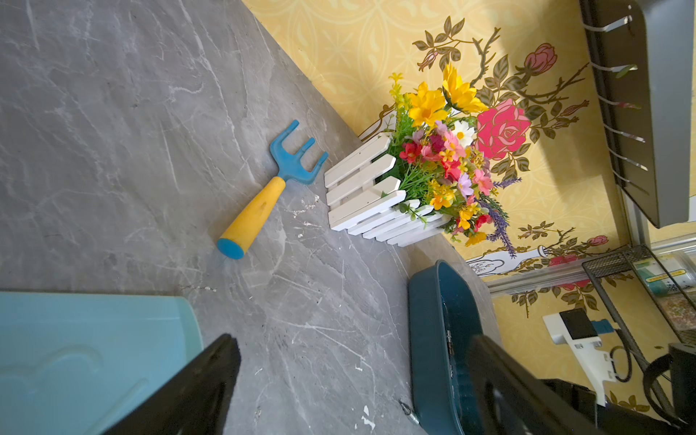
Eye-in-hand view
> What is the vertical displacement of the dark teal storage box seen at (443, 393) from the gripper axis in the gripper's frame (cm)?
23.9 centimetres down
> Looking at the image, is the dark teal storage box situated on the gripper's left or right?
right
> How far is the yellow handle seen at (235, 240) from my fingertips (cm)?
around 15.4 centimetres
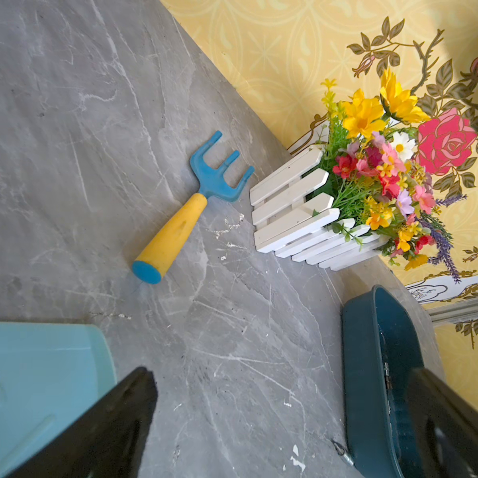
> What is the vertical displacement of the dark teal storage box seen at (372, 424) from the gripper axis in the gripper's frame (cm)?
24.4 centimetres down
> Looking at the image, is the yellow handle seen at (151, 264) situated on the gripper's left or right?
left
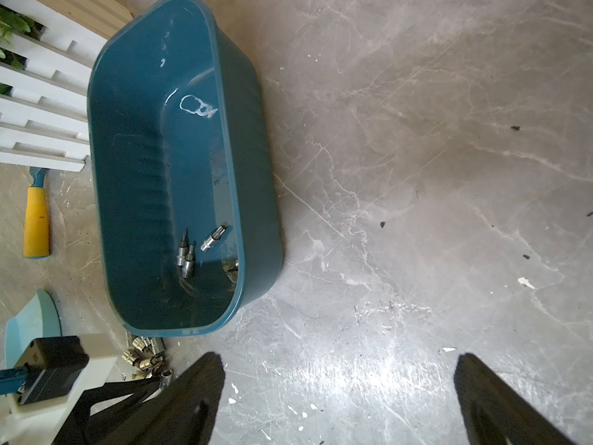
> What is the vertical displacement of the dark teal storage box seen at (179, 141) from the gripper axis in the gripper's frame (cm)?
3.9 centimetres up
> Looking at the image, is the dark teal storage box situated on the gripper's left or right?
left
